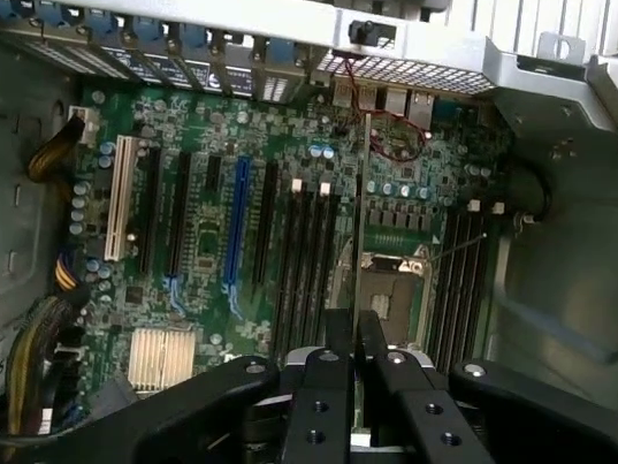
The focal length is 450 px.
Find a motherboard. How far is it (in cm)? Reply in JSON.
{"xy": [224, 211], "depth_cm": 33.7}
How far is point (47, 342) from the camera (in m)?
0.251
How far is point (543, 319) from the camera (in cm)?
30.8
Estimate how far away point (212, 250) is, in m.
0.337
